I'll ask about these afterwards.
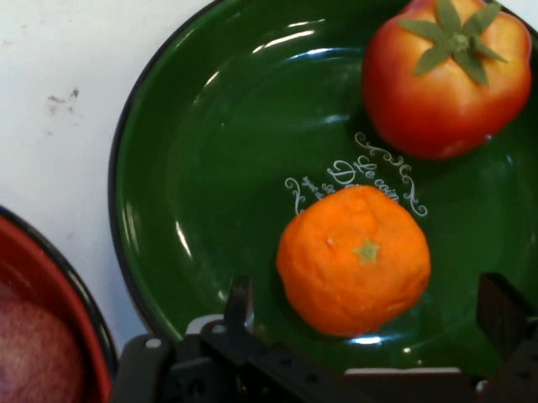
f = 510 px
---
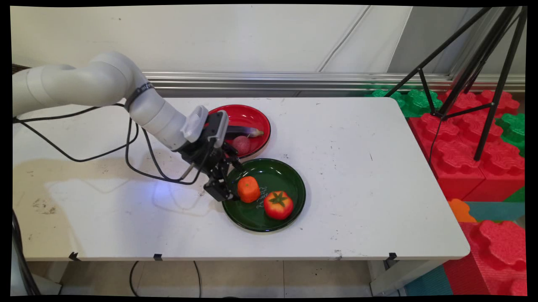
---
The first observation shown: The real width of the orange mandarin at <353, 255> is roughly 2.4 in.
